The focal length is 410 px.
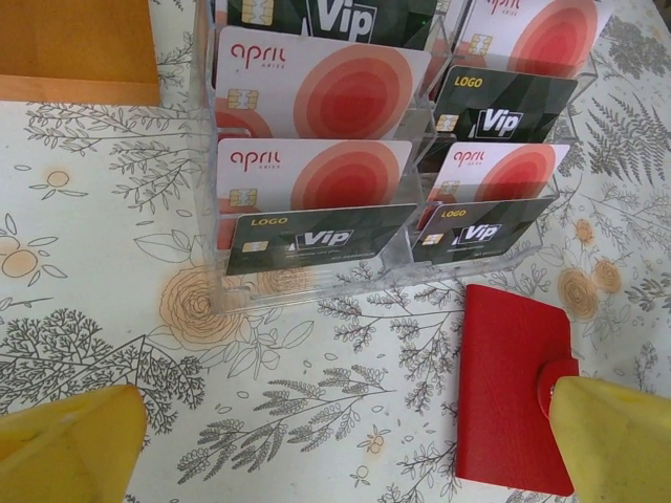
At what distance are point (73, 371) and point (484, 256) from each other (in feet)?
0.770

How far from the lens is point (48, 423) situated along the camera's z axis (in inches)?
2.84

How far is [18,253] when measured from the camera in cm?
17.4

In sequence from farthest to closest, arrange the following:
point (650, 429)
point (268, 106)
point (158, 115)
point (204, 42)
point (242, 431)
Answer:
point (158, 115) → point (242, 431) → point (268, 106) → point (204, 42) → point (650, 429)

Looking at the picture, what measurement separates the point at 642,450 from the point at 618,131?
41.3 cm

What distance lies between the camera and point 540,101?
0.210m

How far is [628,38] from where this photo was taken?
453 millimetres

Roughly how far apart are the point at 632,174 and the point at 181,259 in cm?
39.6

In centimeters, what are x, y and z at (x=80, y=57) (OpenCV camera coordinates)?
(-12.3, -9.3, 19.2)

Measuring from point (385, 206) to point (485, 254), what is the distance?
0.111 meters

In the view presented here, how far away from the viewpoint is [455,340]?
24.5 cm

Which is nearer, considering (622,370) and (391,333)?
(391,333)

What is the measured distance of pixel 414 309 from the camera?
24.1 centimetres

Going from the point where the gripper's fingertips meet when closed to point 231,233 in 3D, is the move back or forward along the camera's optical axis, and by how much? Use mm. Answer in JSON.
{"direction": "forward", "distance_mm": 78}

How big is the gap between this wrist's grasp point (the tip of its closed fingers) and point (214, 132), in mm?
105

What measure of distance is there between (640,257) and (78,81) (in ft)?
1.353

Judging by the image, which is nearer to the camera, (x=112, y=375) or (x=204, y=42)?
(x=204, y=42)

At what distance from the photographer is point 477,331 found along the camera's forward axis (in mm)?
238

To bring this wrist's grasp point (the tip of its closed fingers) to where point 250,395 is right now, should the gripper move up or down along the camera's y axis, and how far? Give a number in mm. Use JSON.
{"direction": "down", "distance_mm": 33}

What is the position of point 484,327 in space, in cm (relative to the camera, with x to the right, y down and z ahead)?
(8.6, 4.4, 24.1)

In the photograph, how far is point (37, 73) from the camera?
0.599 ft

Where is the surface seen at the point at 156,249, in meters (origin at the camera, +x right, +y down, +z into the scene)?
(-0.088, -0.001, 0.196)

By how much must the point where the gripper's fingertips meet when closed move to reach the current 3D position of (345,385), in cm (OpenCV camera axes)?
(0.1, 3.5, 11.8)

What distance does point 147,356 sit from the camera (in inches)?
7.12

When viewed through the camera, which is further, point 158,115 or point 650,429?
point 158,115

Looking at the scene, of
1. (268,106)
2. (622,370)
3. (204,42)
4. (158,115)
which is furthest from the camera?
(622,370)
